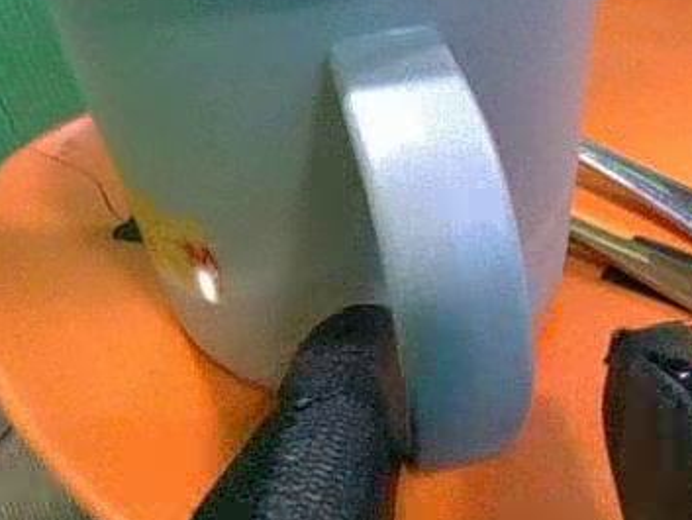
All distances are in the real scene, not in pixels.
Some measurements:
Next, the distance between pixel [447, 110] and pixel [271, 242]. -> around 0.034 m
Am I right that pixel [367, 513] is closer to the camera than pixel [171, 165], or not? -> yes
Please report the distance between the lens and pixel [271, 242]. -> around 0.103 m
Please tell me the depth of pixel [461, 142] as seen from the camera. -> around 0.075 m
